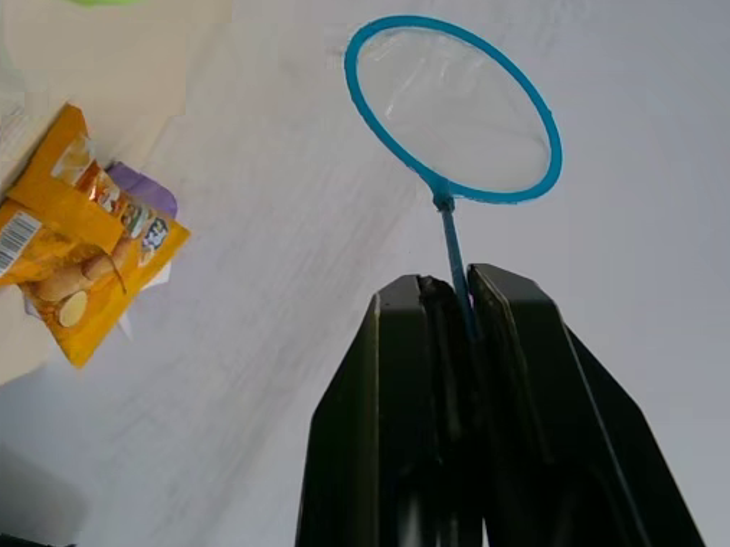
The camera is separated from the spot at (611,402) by 7 centimetres.
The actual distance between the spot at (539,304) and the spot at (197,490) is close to 73 centimetres.
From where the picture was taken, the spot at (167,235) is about 46 centimetres away.
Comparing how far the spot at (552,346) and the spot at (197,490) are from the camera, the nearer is the spot at (552,346).
